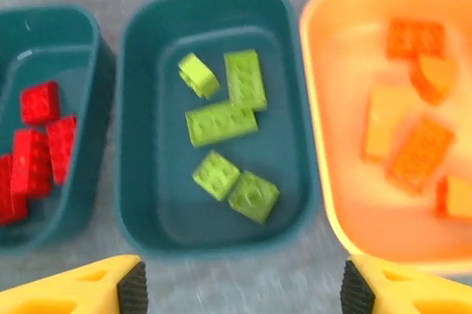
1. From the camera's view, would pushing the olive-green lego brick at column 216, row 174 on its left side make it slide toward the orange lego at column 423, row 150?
yes
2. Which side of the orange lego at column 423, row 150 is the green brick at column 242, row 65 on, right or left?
left
